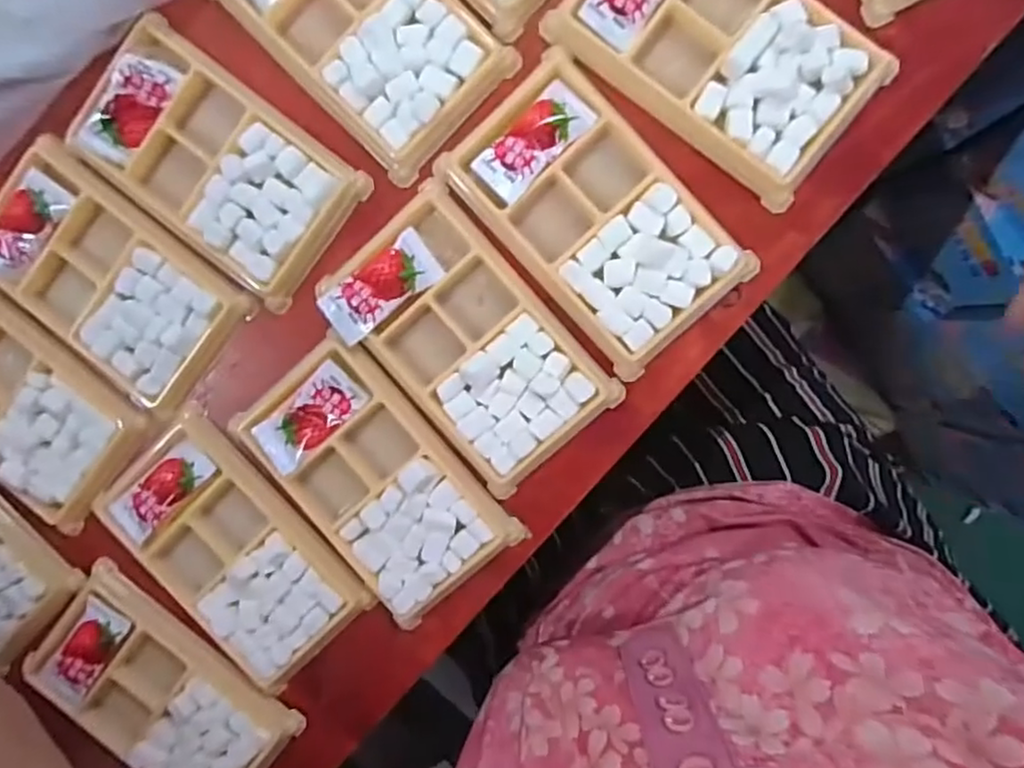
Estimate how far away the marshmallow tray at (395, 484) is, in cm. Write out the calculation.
Opposite edges: (288, 373), (464, 578)
Actual span ≈ 13.3 cm
Apparent span = √((464 - 288)² + (578 - 373)²) = 270 px
Focal length ≈ 650 px
Depth = focal length · actual span / apparent span = 650 · 13.3 / 270 = 32.0 cm
